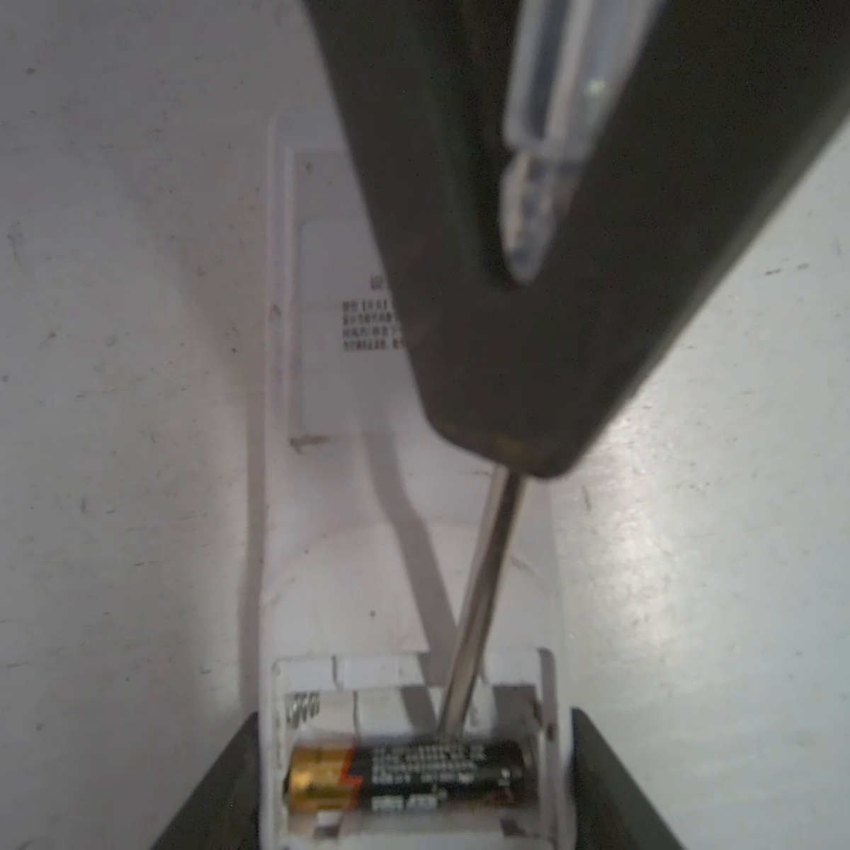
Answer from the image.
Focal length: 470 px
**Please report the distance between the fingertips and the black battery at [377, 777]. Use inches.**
The gap is 0.7 in.

